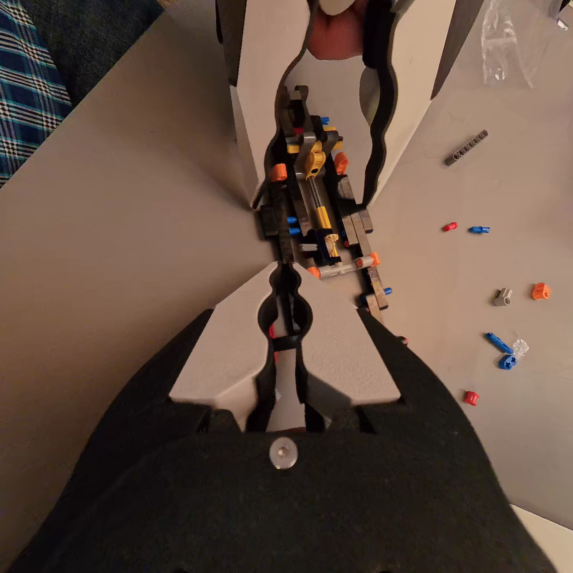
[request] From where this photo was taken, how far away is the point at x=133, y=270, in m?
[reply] 0.141 m
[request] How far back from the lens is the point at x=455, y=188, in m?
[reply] 0.213 m
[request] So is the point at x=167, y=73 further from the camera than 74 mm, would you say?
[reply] Yes
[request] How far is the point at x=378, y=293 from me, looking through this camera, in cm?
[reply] 17.0 cm
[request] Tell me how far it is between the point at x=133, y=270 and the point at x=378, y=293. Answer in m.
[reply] 0.158 m
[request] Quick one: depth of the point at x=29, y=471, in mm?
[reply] 116 mm
